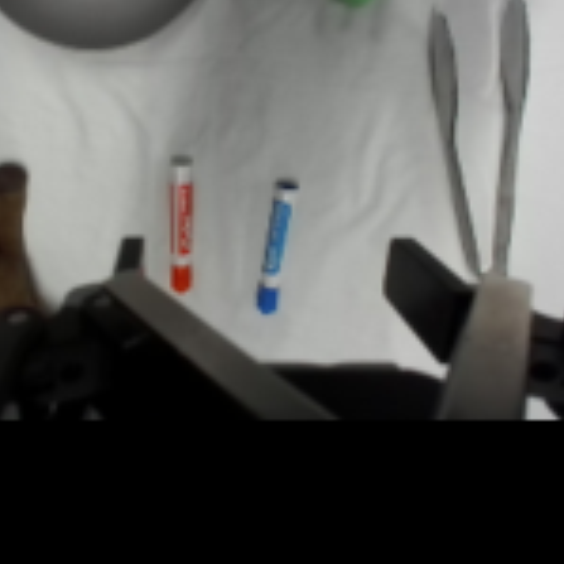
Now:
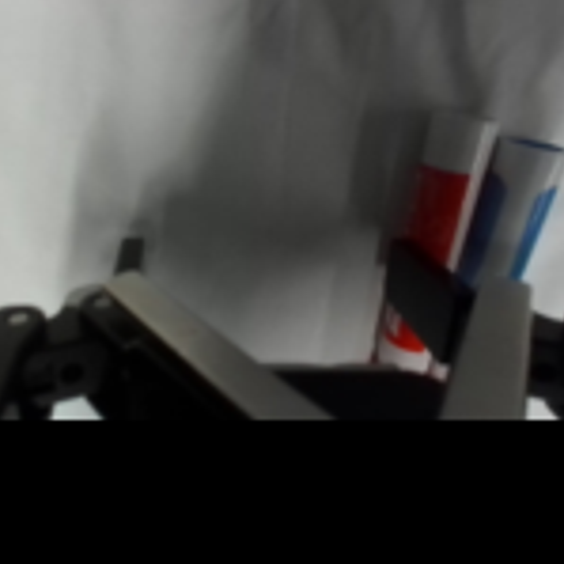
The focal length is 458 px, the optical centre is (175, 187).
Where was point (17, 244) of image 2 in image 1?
[107, 235]
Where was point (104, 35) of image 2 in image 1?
[139, 155]
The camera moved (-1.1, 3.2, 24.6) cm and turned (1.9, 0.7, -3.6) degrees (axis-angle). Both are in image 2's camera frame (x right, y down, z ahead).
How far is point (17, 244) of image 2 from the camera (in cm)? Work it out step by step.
Match in image 1: (107, 235)
Lens distortion: small
With the camera's turn undone = (107, 235) rotated by (-1.9, -0.7, 3.6) degrees = (98, 246)
Disparity in x = 98 − 17 = 81 px
Pixels from centre = 98 − 175 = -77 px
Depth = (focal length × move right − pixels from centre × move ahead) / disparity = (458 × (-1.1) − (-77) × 24.6) / 81 = (-503.8 − (-1894.2)) / 81 = 1390.4 / 81 = 17.2 cm
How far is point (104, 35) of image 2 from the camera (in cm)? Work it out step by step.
Match in image 1: (139, 155)
Lens distortion: small
With the camera's turn undone = (139, 155) rotated by (-1.9, -0.7, 3.6) degrees = (135, 168)
Disparity in y = 168 − 35 = 133 px
Pixels from centre = 168 − 187 = -19 px
Depth = (focal length × move down − pixels from centre × move ahead) / disparity = (458 × 3.2 − (-19) × 24.6) / 133 = (1465.6 − (-467.4)) / 133 = 1933 / 133 = 14.5 cm
